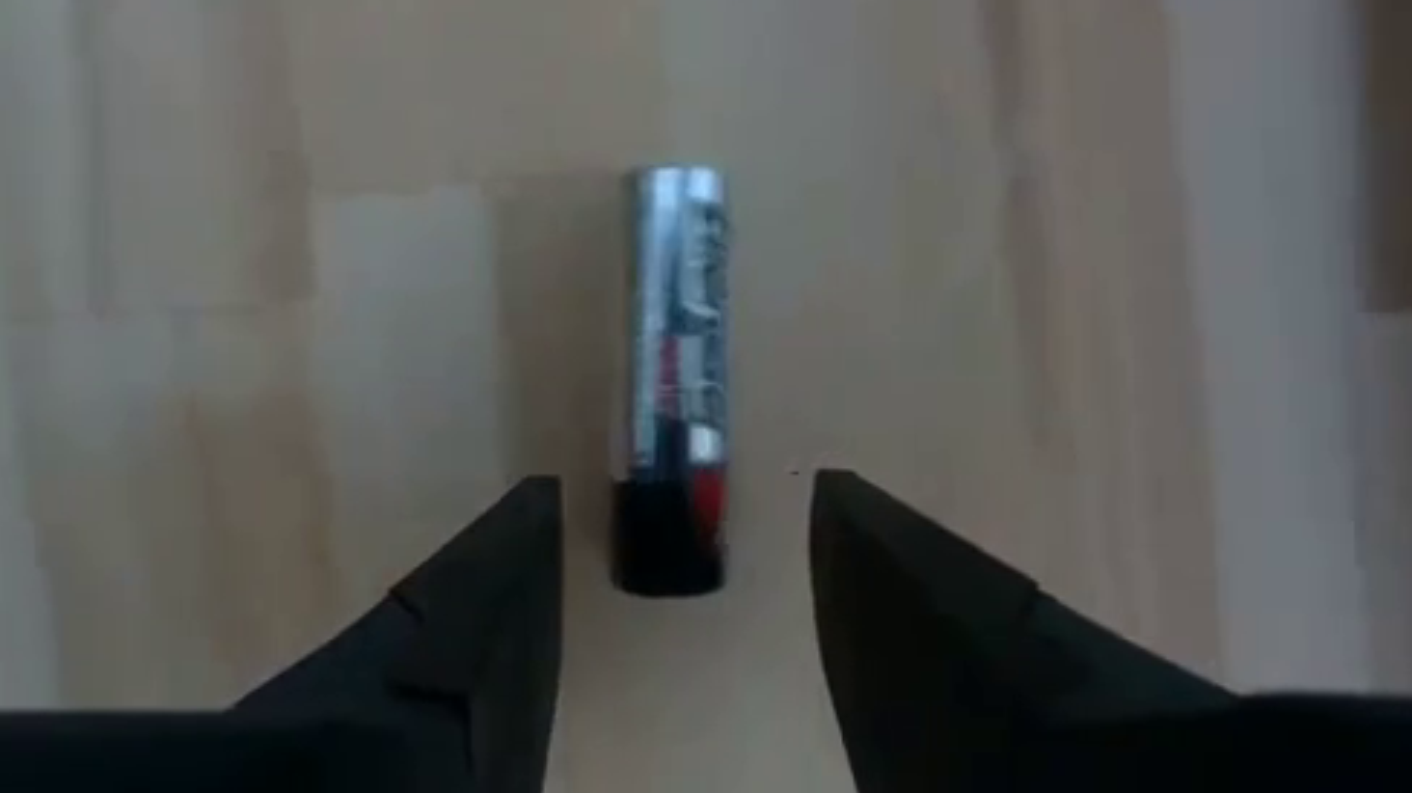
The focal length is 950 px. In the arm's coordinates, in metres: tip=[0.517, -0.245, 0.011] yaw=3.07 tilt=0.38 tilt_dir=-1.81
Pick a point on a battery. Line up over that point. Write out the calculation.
Battery: at (672, 481)
Where the gripper would land: (664, 514)
Gap right in the image ≈ 0.002 m
Gap up in the image ≈ 0.004 m
Image right, in the arm's axes = (cos(yaw), sin(yaw)) = (cos(3.07), sin(3.07)) = (-0.997, 0.072)
Image up, in the arm's axes = (-sin(yaw), cos(yaw)) = (-0.072, -0.997)
Move = gap right · image right + gap up · image up = 0.002 · (-0.997, 0.072) + 0.004 · (-0.072, -0.997) = (-0.002, -0.004) m
Target = tip + move = (0.517, -0.245) + (-0.002, -0.004) = (0.515, -0.249) m
Distance to move = √((-0.002)² + (-0.004)²) = 0.004 m
Lined up before moving (within 0.02 m)? 0.004 < 0.02, so yes
